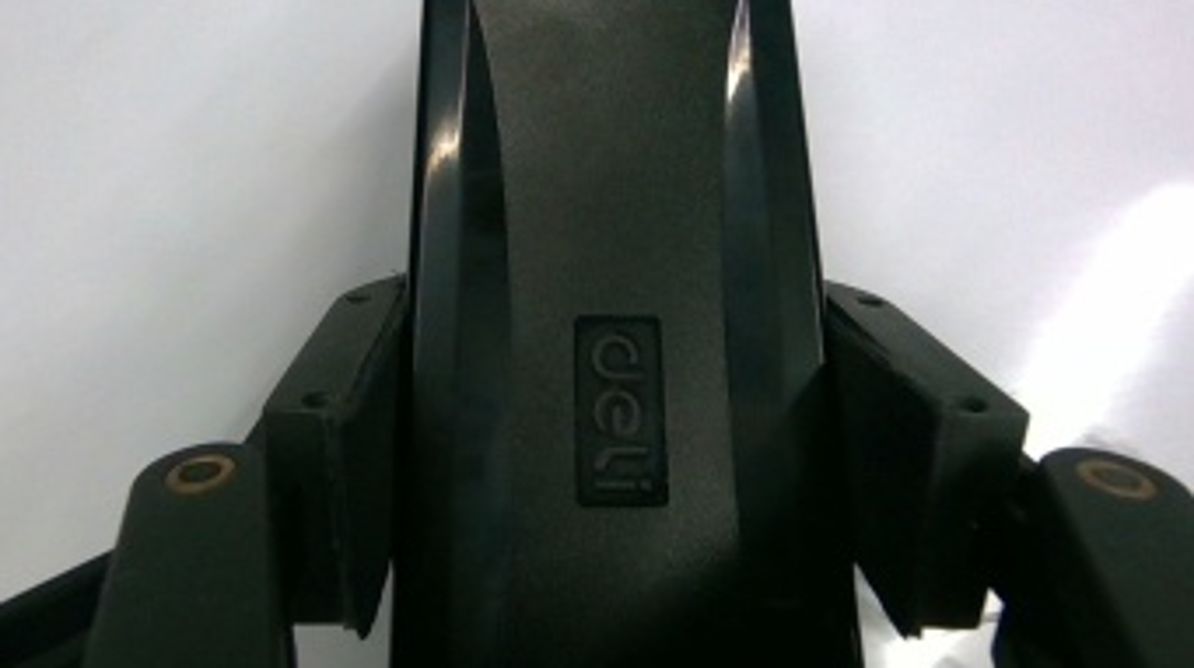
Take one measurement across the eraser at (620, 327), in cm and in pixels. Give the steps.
True span: about 4.3 cm
Edge pixels: (414, 327), (821, 327)
Apparent span = 821 - 414 = 407 px
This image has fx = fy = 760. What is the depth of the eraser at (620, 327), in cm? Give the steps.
Depth = focal length * true span / apparent span = 760 * 4.3 / 407 = 8.0 cm
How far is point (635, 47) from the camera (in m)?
0.089
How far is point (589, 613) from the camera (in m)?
0.071
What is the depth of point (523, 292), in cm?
8.1
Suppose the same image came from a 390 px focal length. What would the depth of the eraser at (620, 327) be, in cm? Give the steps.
Depth = focal length * true span / apparent span = 390 * 4.3 / 407 = 4.1 cm
